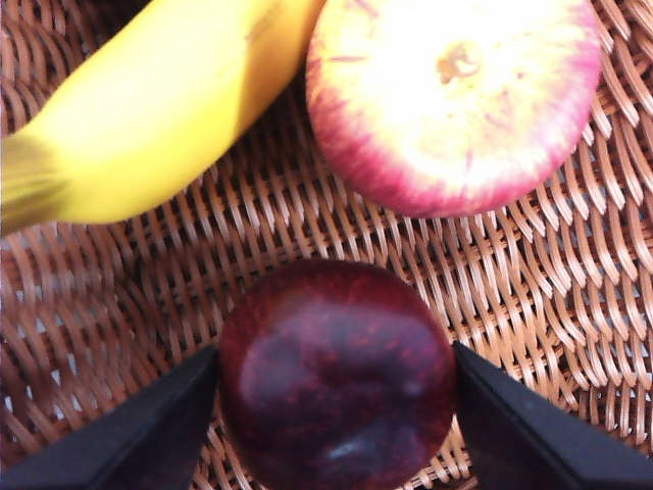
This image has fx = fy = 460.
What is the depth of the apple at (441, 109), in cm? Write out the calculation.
True size ~ 6.3 cm
Edges: (307, 109), (590, 109)
Size in the image = 590 - 307 = 283 px
Depth = focal length * true size / size in the image = 460 * 6.3 / 283 = 10.2 cm
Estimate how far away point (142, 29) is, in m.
0.11
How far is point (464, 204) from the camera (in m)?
0.10
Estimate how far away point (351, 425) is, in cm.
9.5
